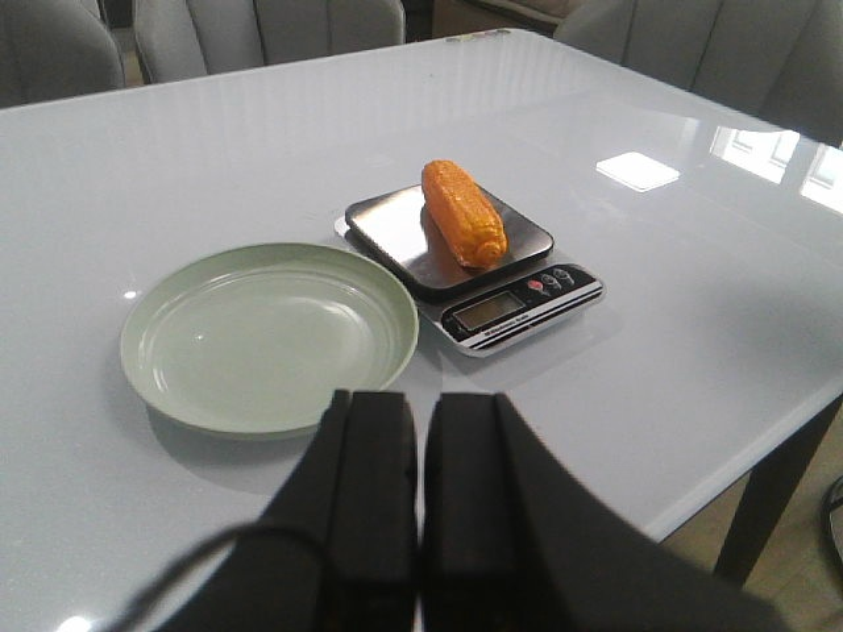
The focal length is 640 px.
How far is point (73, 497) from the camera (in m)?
0.364
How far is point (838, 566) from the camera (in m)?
1.188
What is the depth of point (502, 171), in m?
0.710
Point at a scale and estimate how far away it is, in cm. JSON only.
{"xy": [493, 308], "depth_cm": 47.8}
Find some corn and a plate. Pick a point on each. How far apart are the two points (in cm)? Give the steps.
Corn: at (464, 213), depth ≈ 48.3 cm
Plate: at (239, 348), depth ≈ 45.2 cm
Difference in the image plane ≈ 18.7 cm
Depth difference = 48.3 − 45.2 = 3.1 cm
Distance = √(difference in the image plane² + depth difference²) = √(18.7² + 3.1²) = 19.0 cm
